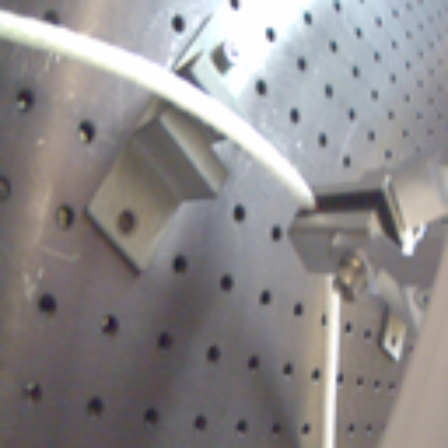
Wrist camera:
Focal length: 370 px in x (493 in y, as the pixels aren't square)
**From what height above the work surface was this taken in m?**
0.129 m

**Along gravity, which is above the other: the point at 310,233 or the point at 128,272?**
the point at 310,233

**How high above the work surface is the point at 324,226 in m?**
0.055 m

